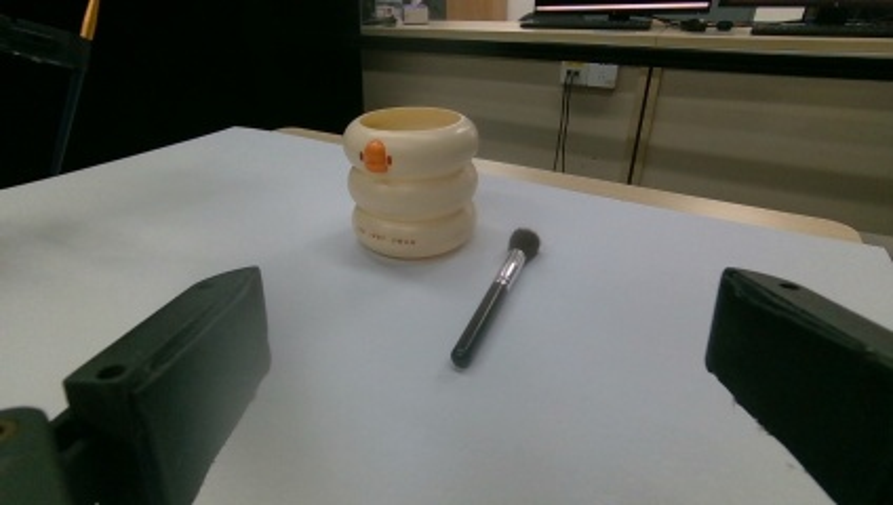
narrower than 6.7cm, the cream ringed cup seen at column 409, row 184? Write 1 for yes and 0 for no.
0
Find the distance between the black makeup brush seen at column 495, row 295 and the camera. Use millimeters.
299mm
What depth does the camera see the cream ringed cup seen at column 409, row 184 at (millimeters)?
324mm
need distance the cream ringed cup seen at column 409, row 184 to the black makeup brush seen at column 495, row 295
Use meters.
0.099m
